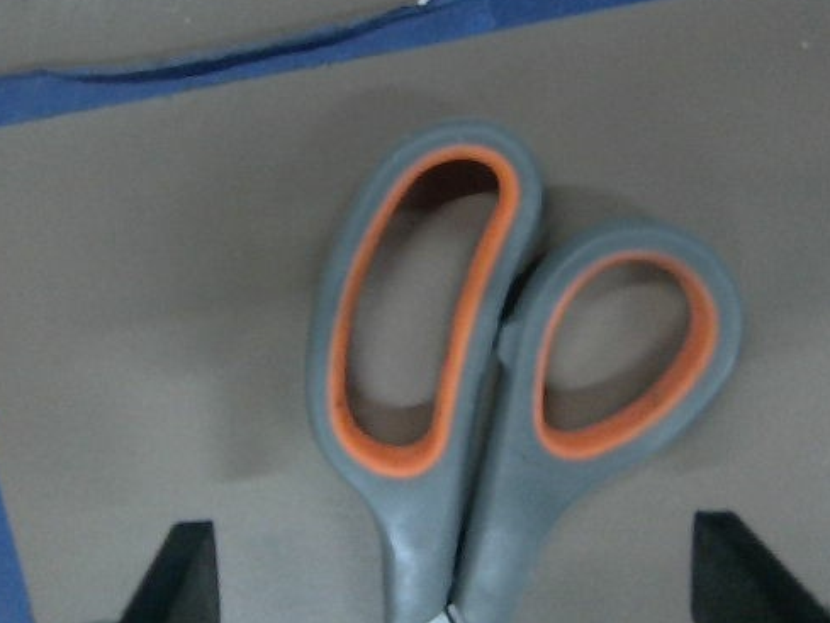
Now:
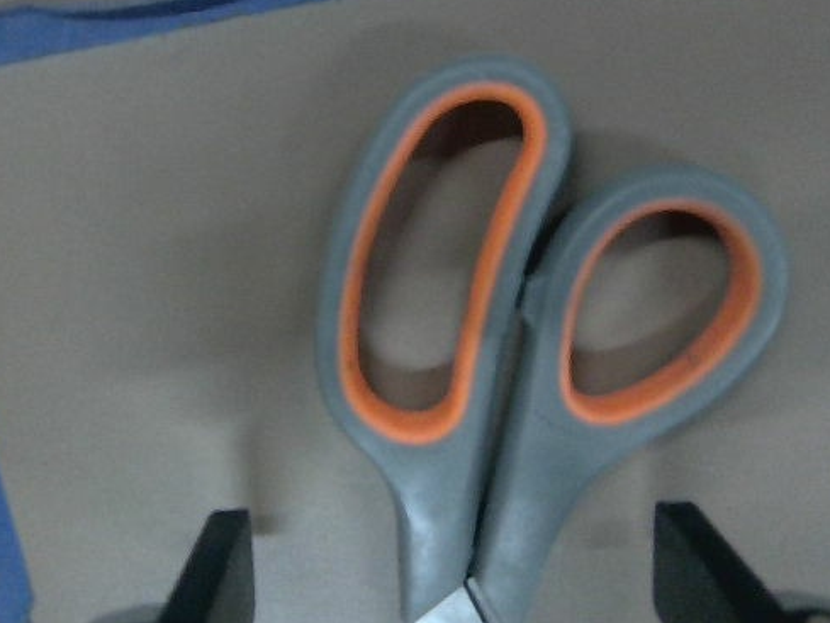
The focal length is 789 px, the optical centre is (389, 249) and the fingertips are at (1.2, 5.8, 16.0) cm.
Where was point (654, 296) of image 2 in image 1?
[620, 338]
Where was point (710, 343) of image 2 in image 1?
[671, 383]
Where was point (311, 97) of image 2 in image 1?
[303, 155]
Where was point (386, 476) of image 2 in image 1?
[372, 508]
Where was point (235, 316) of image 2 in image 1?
[230, 356]
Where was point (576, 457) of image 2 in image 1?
[549, 490]
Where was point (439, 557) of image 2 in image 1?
[421, 584]
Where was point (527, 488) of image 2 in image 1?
[503, 519]
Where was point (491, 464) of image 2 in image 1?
[470, 496]
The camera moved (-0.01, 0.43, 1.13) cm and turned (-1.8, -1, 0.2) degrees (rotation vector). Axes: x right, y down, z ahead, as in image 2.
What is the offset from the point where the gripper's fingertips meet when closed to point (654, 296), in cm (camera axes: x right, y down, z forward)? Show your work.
Same point in image 1: (620, 338)
Lens distortion: small
With the camera's turn undone = (620, 338) rotated by (1.8, 1, -0.2) degrees = (635, 313)
Shift in x = 635 - 654 = -19 px
Pixels from centre = 635 - 389 = 246 px
Depth = (focal length * move right - pixels from centre * move ahead) / shift = (789 * (-0.01) - 246 * 1.13) / (-19) = (-7.89 - 277.98) / (-19) = -285.87 / (-19) = 15.0 cm
Right of the camera = (x - centre x) * depth / focal length = (654 - 389) * 15.0 / 789 = 5.0 cm
Down from the camera = (y - centre y) * depth / focal length = (296 - 249) * 15.0 / 789 = 0.9 cm
Offset = (right, down, depth) - fingertips = (5.0, 0.9, 15.0) - (1.2, 5.8, 16.0) = (3.8, -4.9, -1.0) cm
Between the fingers? no
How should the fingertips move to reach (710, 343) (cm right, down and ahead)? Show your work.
Same point in image 1: (671, 383)
Lens distortion: small
With the camera's turn undone = (671, 383) rotated by (1.8, 1, -0.2) degrees = (686, 357)
Shift in x = 686 - 710 = -24 px
Pixels from centre = 686 - 389 = 297 px
Depth = (focal length * move right - pixels from centre * move ahead) / shift = (789 * (-0.01) - 297 * 1.13) / (-24) = (-7.89 - 335.61) / (-24) = -343.5 / (-24) = 14.3 cm
Right of the camera = (x - centre x) * depth / focal length = (710 - 389) * 14.3 / 789 = 5.8 cm
Down from the camera = (y - centre y) * depth / focal length = (343 - 249) * 14.3 / 789 = 1.7 cm
Offset = (right, down, depth) - fingertips = (5.8, 1.7, 14.3) - (1.2, 5.8, 16.0) = (4.6, -4.1, -1.7) cm
Between the fingers? no
